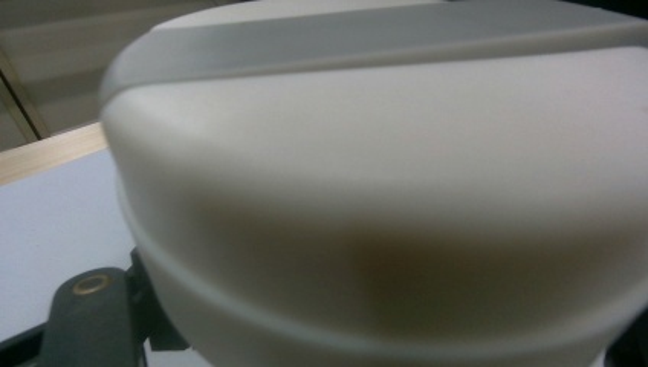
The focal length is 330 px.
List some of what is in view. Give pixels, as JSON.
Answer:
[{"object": "lid", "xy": [382, 190]}]

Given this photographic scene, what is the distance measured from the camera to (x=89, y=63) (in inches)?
44.78

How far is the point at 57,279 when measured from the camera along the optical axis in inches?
5.87

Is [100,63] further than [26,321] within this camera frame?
Yes

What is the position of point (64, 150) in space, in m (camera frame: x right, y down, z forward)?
(-0.219, -0.027, 0.279)

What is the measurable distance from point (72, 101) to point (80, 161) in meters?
1.188

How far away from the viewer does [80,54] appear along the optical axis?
1.109 meters

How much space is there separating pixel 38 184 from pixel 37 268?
0.077 meters

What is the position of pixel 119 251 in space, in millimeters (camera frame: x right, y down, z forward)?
(-100, 34, 162)

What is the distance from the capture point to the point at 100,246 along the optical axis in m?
0.165

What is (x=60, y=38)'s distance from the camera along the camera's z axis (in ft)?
3.467

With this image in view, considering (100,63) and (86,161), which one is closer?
(86,161)

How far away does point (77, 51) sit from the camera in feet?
3.608

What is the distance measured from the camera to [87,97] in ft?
3.851

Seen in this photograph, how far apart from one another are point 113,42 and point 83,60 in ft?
0.393

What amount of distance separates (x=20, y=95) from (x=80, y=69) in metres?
0.188

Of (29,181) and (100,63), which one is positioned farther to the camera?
(100,63)

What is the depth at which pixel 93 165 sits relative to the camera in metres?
0.221
